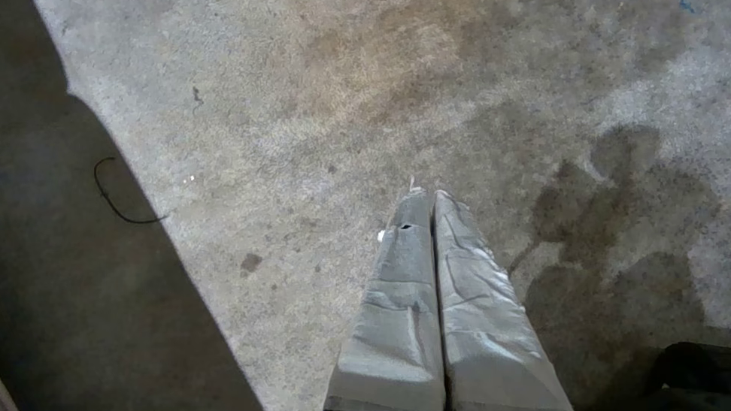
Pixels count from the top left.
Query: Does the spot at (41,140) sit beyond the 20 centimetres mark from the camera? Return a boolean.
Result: True
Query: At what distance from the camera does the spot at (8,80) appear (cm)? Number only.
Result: 55.8
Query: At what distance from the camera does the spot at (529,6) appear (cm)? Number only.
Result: 52.8
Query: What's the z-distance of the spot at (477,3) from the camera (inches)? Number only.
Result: 20.9
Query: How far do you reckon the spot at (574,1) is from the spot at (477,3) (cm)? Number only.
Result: 10.5
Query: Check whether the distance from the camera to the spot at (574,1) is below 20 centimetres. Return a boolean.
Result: False
